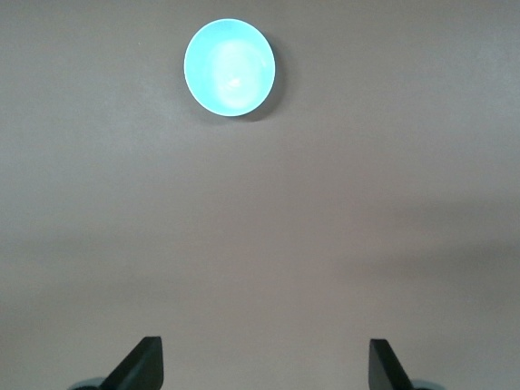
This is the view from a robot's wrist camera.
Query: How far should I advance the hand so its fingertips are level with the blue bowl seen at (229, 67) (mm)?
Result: 353 mm.
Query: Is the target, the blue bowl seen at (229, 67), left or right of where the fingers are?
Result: Left.
